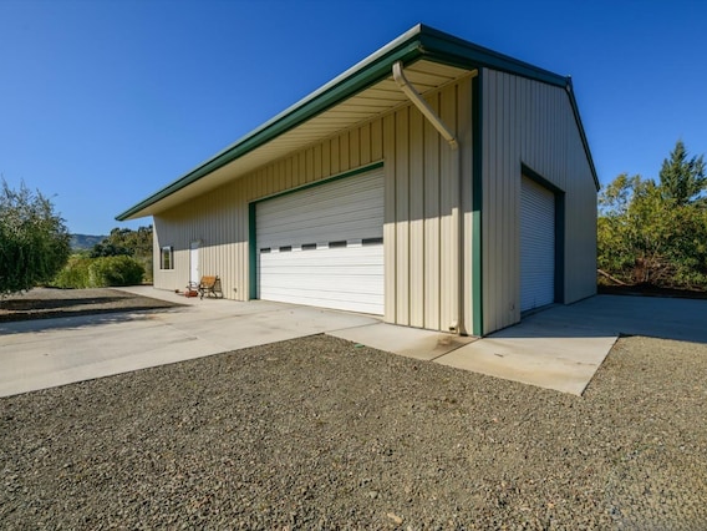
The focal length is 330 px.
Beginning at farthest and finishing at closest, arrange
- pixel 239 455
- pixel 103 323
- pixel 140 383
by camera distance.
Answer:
pixel 103 323, pixel 140 383, pixel 239 455

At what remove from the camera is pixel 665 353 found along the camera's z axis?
4.01 meters

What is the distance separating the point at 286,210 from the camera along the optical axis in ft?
28.7

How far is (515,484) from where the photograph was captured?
1.68 metres

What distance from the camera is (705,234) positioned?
11.6m

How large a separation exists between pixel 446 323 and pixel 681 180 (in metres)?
31.5

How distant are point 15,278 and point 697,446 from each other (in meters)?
11.4

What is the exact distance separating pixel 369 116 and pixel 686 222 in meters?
13.5

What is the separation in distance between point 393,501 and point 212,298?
1091 cm

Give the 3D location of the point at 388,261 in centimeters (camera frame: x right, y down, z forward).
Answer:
(64, -8, 585)

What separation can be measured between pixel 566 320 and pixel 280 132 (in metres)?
6.45

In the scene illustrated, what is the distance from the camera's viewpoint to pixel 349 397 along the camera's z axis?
2817 mm

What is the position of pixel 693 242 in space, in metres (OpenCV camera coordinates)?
(12.35, -0.84, 11.76)

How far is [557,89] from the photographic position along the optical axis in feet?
25.8

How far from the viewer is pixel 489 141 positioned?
4.99m

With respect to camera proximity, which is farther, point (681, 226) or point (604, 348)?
point (681, 226)

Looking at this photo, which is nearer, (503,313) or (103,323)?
(503,313)

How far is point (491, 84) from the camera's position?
5.04 meters

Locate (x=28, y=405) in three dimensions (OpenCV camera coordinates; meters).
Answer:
(-2.67, 1.15, 2.68)

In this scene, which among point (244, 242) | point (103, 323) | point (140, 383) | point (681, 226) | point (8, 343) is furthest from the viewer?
point (681, 226)

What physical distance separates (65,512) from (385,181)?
5.54 m

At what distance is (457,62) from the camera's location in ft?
14.4

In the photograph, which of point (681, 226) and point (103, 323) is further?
point (681, 226)
